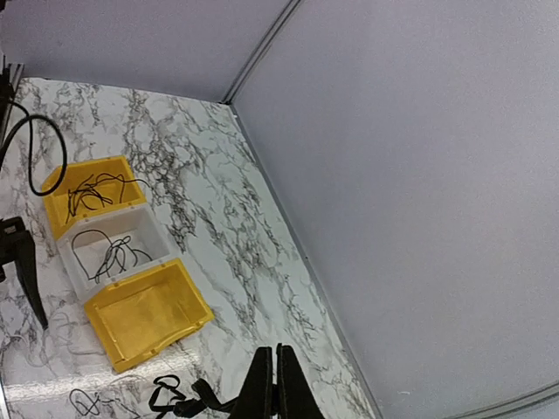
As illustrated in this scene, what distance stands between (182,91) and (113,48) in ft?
0.997

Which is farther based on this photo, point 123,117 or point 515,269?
point 123,117

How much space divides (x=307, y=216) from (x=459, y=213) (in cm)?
40.4

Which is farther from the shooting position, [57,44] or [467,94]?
[57,44]

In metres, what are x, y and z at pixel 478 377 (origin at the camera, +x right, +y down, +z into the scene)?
(0.424, 0.350, 0.450)

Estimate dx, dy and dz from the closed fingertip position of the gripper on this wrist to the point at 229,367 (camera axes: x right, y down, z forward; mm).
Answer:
(-80, 243, 407)

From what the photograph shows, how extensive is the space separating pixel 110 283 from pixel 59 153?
352 mm

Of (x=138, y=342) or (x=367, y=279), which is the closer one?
(x=138, y=342)

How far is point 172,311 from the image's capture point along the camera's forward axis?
503mm

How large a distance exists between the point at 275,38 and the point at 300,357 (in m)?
0.931

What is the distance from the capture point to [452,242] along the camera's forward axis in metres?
0.519

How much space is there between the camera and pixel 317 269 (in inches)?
30.86

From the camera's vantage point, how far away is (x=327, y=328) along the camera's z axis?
687 mm

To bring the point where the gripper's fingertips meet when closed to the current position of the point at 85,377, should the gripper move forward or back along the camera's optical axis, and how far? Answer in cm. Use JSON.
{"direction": "forward", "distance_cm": 25.5}

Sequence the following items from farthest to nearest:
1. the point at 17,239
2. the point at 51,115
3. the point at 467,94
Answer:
1. the point at 51,115
2. the point at 467,94
3. the point at 17,239

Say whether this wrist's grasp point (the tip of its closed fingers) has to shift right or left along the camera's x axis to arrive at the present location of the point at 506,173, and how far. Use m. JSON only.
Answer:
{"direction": "right", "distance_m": 0.428}

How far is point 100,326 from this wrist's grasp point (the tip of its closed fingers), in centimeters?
41.0

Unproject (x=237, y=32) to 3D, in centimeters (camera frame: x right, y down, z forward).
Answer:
(-11.3, -56.0, 85.3)

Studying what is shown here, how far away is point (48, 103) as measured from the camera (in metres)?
0.584

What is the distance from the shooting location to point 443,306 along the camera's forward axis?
0.528 m

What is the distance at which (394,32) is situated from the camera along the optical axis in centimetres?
58.7

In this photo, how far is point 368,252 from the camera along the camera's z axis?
2.197ft

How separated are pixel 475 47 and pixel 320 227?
0.571 m

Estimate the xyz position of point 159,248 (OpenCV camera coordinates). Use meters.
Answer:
(-0.201, 0.073, 0.510)

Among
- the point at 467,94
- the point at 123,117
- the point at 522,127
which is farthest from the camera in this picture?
the point at 123,117

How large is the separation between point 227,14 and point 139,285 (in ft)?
2.597

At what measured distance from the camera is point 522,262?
0.410m
